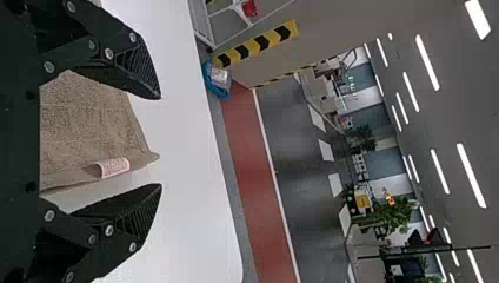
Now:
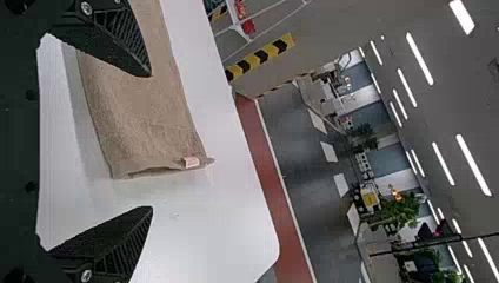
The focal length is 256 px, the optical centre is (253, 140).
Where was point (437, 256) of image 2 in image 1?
[423, 261]
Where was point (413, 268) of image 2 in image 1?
[399, 272]
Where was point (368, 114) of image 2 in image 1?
[369, 116]
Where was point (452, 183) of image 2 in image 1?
[447, 191]
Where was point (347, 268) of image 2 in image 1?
[334, 268]
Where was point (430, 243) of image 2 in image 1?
[419, 250]
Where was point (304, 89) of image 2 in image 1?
[305, 83]
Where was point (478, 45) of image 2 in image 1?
[492, 51]
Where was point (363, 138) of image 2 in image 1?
[361, 139]
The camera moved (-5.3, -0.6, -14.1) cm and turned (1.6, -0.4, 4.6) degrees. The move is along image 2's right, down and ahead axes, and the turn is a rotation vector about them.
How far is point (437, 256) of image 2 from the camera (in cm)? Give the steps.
Same point in image 1: (423, 261)
Lens distortion: small
Without the rotation = (423, 261) rotated by (-1.6, 0.4, -4.6) degrees = (437, 256)
Parallax in x = 437 - 437 = 0 px, too small to triangulate
Depth by eye ≈ 1068.9 cm
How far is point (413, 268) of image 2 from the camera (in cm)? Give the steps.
Same point in image 1: (399, 272)
Lens distortion: small
Without the rotation = (399, 272) rotated by (-1.6, 0.4, -4.6) degrees = (414, 269)
Parallax in x = 414 - 413 = 1 px, too small to triangulate
Depth by eye ≈ 1099.7 cm
